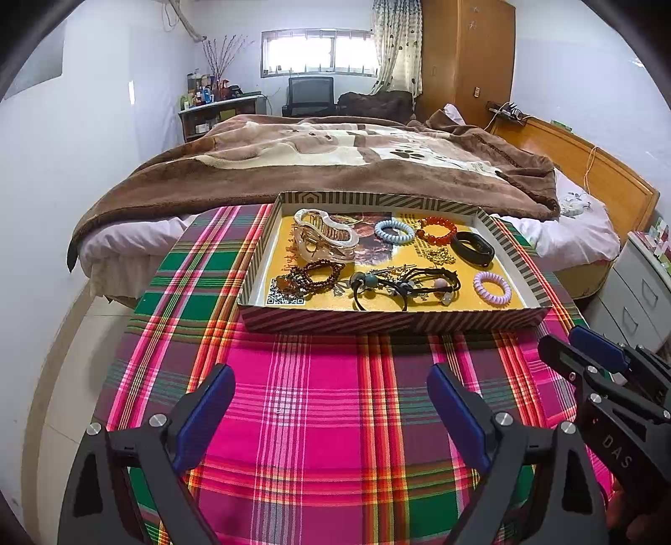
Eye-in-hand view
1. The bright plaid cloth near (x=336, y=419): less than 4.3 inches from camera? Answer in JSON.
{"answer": false}
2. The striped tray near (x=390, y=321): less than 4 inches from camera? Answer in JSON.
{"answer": false}
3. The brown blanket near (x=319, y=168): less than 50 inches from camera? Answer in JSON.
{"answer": true}
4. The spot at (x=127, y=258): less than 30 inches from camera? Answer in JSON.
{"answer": true}
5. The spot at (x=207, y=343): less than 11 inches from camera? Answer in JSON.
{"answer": true}
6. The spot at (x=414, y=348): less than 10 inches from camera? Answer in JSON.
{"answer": true}
